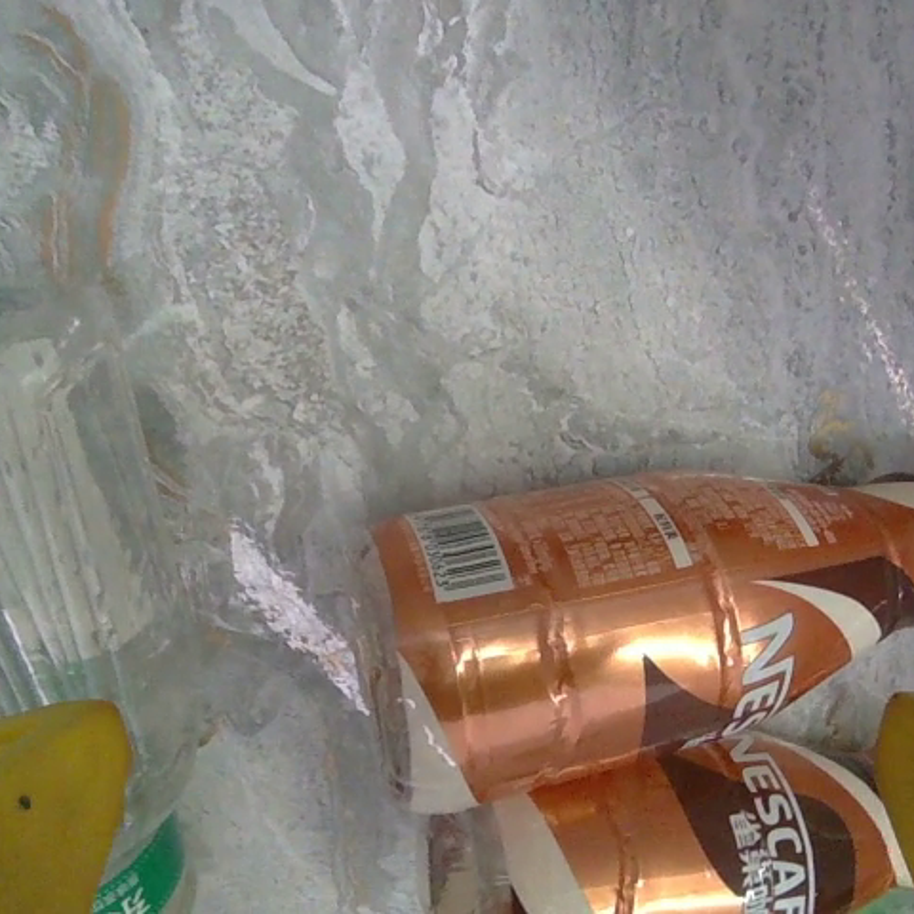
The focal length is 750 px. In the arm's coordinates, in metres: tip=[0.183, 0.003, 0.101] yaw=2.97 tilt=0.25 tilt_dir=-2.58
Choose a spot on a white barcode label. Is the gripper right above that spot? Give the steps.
White barcode label: at (467, 566)
Spot straight below the gripper: (457, 606)
Gap right in the image ≈ 0.003 m
Gap up in the image ≈ 0.004 m
Image right, in the arm's axes = (cos(yaw), sin(yaw)) = (cos(2.97), sin(2.97)) = (-0.985, 0.171)
Image up, in the arm's axes = (-sin(yaw), cos(yaw)) = (-0.171, -0.985)
Move = gap right · image right + gap up · image up = 0.003 · (-0.985, 0.171) + 0.004 · (-0.171, -0.985) = (-0.004, -0.003) m
Goal = tip + move = (0.183, 0.003) + (-0.004, -0.003) = (0.179, 0.000) m
Distance to move = √((-0.004)² + (-0.003)²) = 0.005 m
Lined up (within 0.02 m)? 0.005 < 0.02, so yes
